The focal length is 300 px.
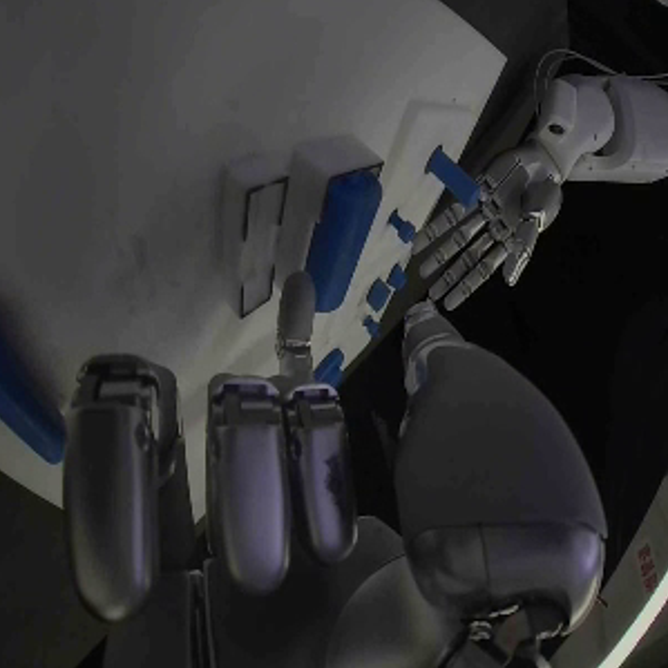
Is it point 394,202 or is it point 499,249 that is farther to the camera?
point 499,249

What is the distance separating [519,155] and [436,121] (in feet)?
0.616

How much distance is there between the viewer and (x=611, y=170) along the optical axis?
26.3cm

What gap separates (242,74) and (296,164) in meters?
0.039

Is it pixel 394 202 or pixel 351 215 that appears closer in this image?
pixel 351 215

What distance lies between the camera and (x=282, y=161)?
4.21 inches

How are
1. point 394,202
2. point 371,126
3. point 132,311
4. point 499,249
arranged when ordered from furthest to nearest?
point 499,249
point 394,202
point 371,126
point 132,311

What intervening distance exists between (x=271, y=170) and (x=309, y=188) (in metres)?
0.018

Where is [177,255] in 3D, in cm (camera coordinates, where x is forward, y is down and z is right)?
(9.7, -2.2, -5.5)

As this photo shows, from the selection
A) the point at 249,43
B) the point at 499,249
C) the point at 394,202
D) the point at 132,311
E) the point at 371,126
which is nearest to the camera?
the point at 249,43

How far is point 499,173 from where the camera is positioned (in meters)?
0.297

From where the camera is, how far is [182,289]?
10.8 centimetres

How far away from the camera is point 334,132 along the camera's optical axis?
120 mm

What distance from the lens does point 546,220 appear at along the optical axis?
261 millimetres

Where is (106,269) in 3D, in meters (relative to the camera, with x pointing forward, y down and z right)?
(0.076, -0.016, -0.069)

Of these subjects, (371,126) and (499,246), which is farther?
(499,246)

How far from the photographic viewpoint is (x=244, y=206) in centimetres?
9.3

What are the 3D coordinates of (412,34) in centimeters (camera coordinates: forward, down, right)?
(11.0, -11.1, 3.4)

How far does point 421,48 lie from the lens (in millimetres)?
120

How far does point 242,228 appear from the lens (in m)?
0.099

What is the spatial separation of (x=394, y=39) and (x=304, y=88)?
49mm

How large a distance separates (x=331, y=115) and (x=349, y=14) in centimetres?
3.4

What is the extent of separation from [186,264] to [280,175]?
0.140 ft
